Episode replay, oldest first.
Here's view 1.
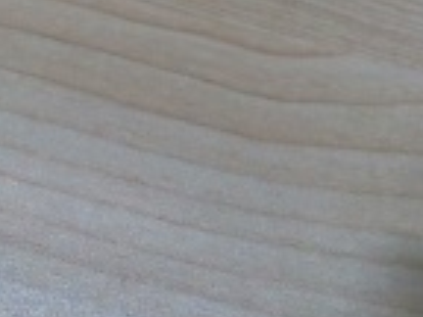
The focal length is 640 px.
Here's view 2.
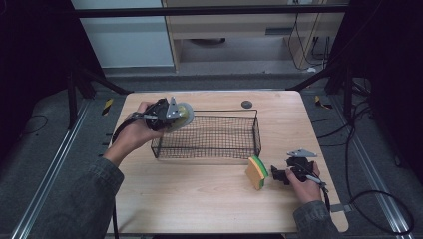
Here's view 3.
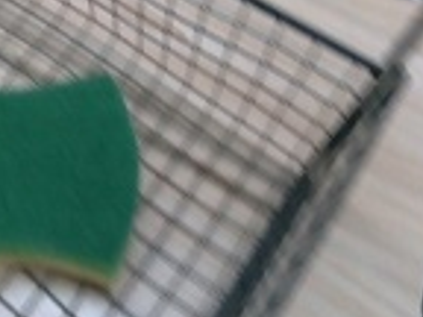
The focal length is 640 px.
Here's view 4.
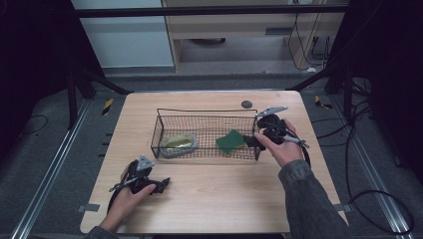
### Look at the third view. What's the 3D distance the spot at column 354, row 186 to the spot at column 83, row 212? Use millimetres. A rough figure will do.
In the real scene, the spot at column 354, row 186 and the spot at column 83, row 212 are separated by 112 millimeters, point to point.

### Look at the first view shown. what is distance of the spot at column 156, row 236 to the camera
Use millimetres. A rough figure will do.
The spot at column 156, row 236 is at a depth of 100 millimeters.

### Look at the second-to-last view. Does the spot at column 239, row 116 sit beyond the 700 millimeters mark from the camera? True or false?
False.

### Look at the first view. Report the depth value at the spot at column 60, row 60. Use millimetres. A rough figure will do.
The camera depth at the spot at column 60, row 60 is 112 millimeters.

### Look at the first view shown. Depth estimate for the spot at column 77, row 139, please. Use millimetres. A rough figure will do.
The depth of the spot at column 77, row 139 is 105 millimeters.

